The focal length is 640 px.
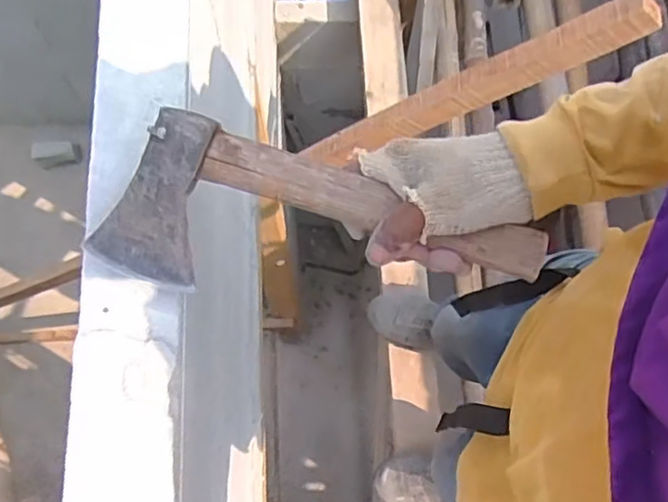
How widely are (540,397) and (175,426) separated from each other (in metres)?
0.250

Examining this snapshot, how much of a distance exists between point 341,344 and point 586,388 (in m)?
2.479

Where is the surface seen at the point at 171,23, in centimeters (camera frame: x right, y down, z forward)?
(-13.9, -19.4, 55.7)

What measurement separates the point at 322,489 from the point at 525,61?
217.3 cm

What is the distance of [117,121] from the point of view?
0.519 meters

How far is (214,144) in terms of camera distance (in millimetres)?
453

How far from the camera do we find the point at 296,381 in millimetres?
2807

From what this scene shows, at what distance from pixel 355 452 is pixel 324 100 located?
150.5cm

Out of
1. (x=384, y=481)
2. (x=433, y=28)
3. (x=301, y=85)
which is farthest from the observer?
(x=301, y=85)

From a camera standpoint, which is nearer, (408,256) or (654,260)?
(654,260)

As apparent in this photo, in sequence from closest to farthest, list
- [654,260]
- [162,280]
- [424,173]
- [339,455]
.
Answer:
[654,260], [424,173], [162,280], [339,455]

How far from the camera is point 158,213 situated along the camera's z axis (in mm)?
461

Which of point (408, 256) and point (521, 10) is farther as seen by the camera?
point (521, 10)

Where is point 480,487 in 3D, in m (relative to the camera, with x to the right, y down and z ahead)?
(0.122, 0.198, 0.531)

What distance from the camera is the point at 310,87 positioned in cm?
193.8

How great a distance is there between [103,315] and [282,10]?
4.567 ft

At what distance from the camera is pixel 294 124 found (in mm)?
2066

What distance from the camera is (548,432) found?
399mm

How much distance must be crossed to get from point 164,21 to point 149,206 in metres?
0.190

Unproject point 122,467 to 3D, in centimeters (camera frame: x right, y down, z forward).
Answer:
(-14.4, 14.7, 43.8)

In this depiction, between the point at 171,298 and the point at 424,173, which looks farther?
the point at 171,298

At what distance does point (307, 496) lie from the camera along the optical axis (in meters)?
2.661

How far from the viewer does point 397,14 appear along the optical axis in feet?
5.229
